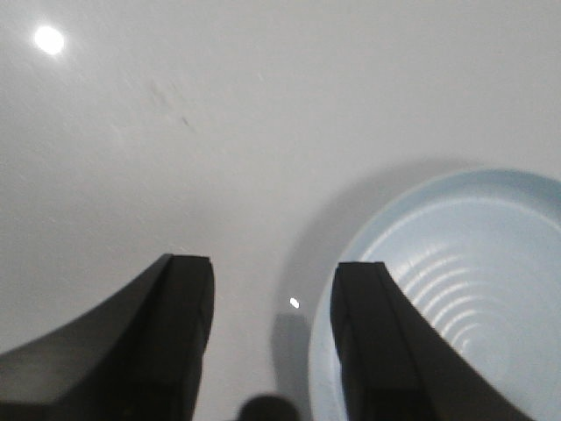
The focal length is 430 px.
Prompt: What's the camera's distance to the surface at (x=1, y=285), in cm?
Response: 19.2cm

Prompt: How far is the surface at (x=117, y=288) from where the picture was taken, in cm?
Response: 19.8cm

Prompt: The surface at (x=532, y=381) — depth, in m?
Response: 0.219m

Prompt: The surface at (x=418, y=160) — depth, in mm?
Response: 216mm

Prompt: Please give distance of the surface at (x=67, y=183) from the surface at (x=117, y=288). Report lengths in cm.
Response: 5.3cm

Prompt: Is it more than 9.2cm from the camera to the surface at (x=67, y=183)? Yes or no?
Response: yes

